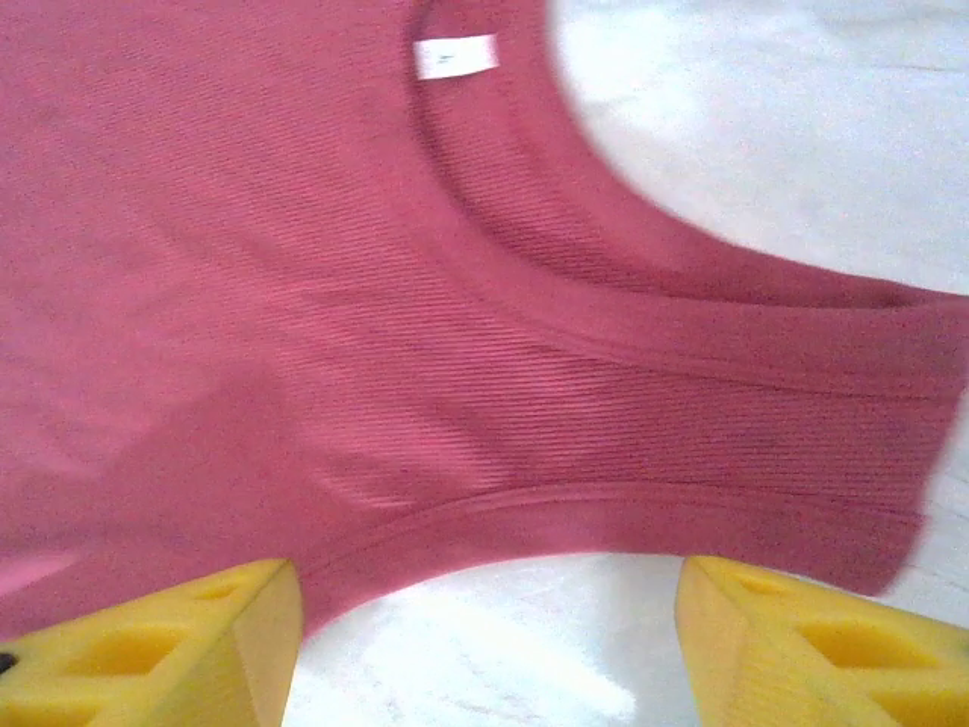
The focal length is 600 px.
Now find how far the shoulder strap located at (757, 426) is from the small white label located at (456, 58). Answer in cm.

13.5 centimetres

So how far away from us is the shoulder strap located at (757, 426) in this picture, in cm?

15.2 centimetres

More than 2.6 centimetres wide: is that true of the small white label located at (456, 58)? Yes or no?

no

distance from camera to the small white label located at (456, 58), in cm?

17.6 centimetres

